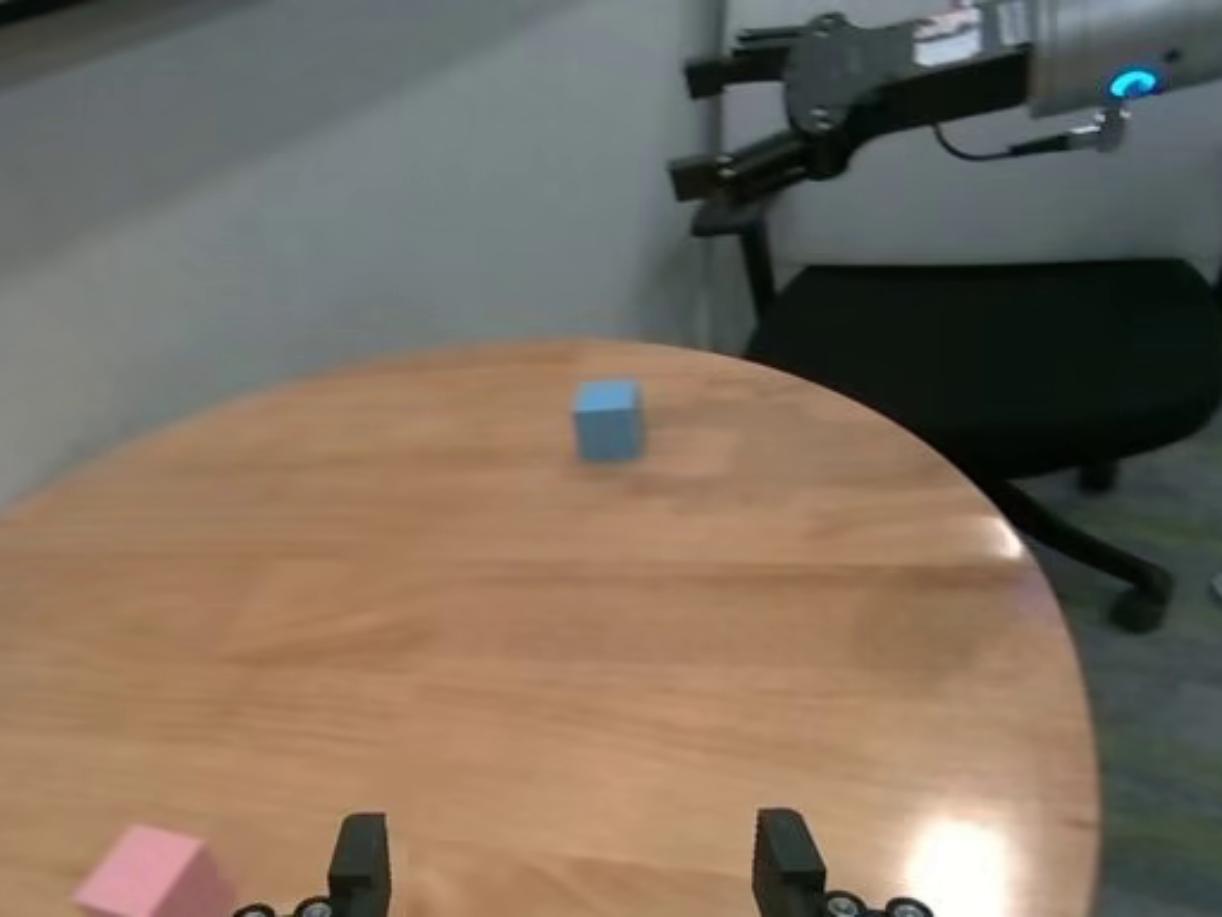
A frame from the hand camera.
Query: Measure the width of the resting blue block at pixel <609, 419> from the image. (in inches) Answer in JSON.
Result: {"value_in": 1.3}
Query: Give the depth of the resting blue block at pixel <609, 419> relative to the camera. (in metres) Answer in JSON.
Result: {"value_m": 0.464}
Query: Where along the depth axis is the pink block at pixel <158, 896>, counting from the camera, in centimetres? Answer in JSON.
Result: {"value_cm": 28.1}
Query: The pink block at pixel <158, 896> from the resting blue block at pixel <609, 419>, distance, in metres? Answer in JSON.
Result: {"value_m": 0.297}
